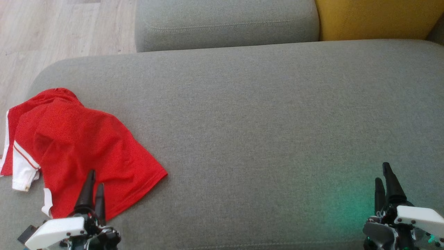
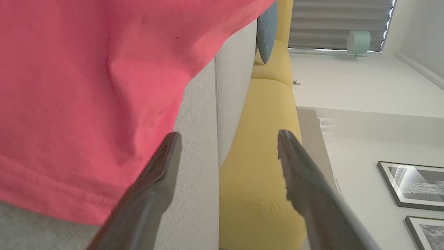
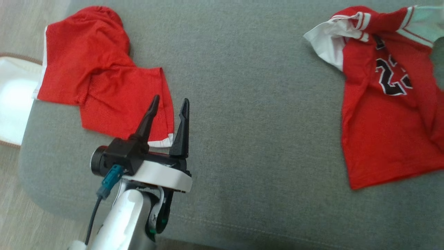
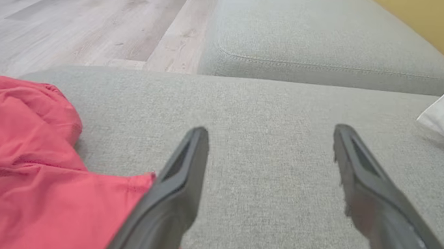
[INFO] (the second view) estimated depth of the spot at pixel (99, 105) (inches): 5
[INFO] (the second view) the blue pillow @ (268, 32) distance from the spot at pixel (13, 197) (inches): 70
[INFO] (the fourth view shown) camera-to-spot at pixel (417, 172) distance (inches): 11
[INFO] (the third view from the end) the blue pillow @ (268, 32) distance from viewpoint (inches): 66
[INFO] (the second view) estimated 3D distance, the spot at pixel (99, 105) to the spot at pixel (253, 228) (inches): 33
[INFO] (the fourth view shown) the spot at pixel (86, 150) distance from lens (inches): 11
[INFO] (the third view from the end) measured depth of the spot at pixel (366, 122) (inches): 79
